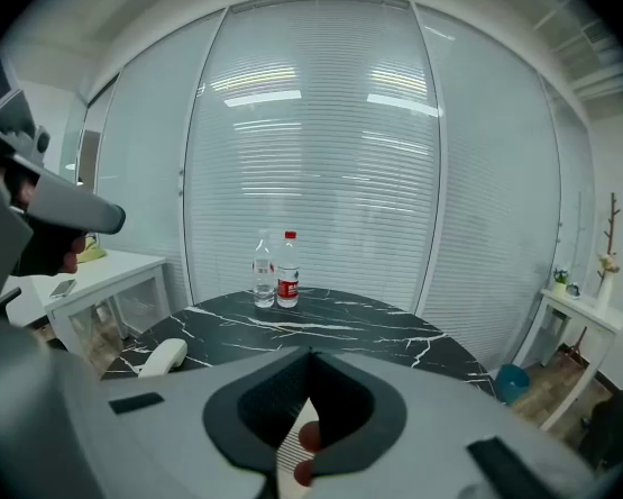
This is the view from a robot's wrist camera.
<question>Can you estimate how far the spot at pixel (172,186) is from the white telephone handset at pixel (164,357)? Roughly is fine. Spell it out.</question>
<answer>Eighty centimetres</answer>
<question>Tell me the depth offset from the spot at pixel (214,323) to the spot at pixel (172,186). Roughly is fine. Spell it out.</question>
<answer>Twenty-nine centimetres</answer>
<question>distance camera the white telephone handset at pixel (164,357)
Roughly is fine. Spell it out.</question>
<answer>Twenty centimetres</answer>
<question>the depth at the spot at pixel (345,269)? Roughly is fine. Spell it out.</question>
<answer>Sixty-six centimetres</answer>
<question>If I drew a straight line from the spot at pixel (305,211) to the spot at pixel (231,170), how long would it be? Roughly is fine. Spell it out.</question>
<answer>Thirty-six centimetres</answer>
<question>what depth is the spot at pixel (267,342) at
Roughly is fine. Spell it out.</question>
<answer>Thirty-three centimetres</answer>
